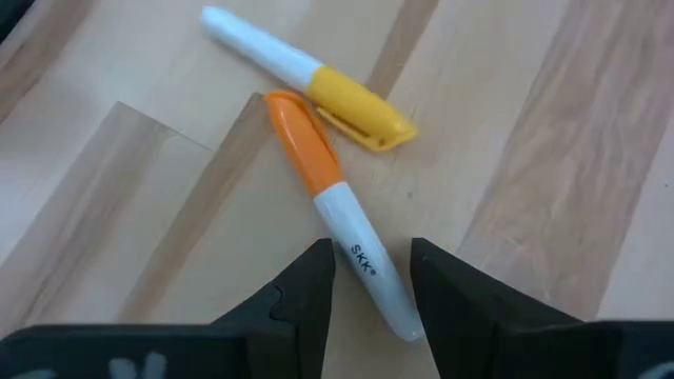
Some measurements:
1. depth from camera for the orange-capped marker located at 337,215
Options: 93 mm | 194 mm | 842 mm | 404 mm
93 mm
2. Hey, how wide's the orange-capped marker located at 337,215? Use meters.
0.010 m
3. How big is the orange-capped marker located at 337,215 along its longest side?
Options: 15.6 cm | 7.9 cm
7.9 cm
